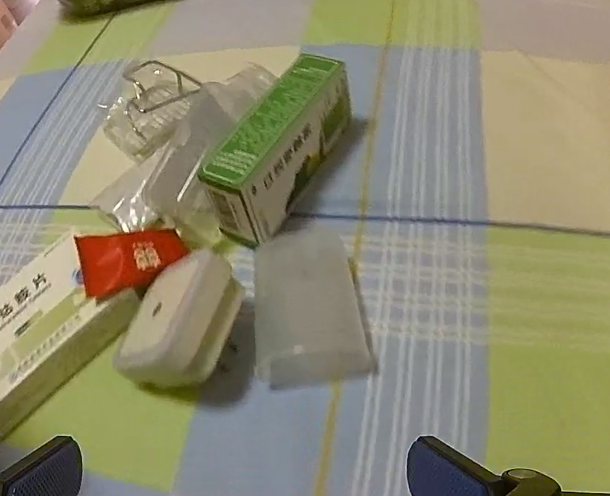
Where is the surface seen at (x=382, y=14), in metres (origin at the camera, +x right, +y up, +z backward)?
(0.071, 0.202, -0.437)

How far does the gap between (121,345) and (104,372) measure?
0.104 ft

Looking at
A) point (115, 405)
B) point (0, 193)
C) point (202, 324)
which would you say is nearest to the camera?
point (202, 324)

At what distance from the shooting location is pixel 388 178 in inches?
13.06

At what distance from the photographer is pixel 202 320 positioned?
0.775 ft

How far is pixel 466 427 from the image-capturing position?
0.24 metres

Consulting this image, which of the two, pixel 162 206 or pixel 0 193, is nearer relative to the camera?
pixel 162 206

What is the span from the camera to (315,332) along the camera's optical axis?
0.880ft

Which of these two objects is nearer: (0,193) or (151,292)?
(151,292)

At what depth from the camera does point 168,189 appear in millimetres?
291

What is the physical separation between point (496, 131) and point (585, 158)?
0.206 ft

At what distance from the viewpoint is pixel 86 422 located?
0.859 ft

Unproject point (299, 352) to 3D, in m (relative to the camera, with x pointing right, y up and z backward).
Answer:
(-0.002, -0.051, -0.264)

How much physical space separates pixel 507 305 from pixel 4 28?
4.627 ft

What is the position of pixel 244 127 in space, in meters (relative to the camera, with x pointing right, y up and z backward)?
(-0.032, 0.067, -0.293)

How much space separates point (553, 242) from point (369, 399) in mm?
141

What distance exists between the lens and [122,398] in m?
0.27

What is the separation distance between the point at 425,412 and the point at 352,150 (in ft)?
0.58

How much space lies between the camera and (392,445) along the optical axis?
0.779 ft

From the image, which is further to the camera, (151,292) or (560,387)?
(151,292)

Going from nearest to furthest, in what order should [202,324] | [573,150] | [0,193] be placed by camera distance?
[202,324] < [573,150] < [0,193]

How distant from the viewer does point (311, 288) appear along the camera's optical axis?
283 mm

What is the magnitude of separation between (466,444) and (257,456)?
0.324 feet
